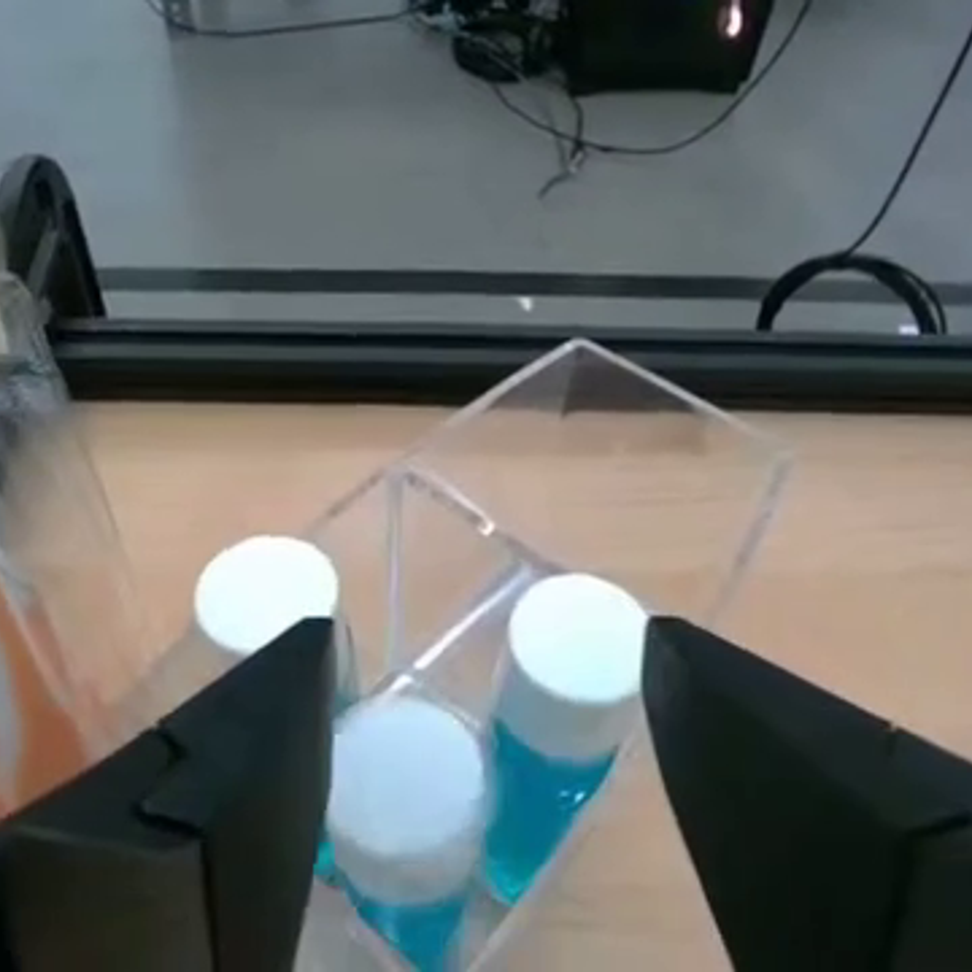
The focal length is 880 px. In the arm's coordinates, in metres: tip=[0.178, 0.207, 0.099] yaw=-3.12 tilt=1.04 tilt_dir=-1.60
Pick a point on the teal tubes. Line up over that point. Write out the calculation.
Teal tubes: at (573, 708)
Going straight down, the gripper lands at: (462, 727)
Gap right in the image ≈ 0.016 m
Gap up in the image ≈ 0.003 m
Image right, in the arm's axes = (cos(yaw), sin(yaw)) = (cos(-3.12), sin(-3.12)) = (-1.000, -0.022)
Image up, in the arm's axes = (-sin(yaw), cos(yaw)) = (0.022, -1.000)
Move = gap right × image right + gap up × image up = 0.016 × (-1.000, -0.022) + 0.003 × (0.022, -1.000) = (-0.016, -0.003) m
Goal = tip + move = (0.178, 0.207) + (-0.016, -0.003) = (0.162, 0.204) m
Distance to move = √((-0.016)² + (-0.003)²) = 0.016 m
Lined up already (within 0.02 m)? 0.016 < 0.02, so yes
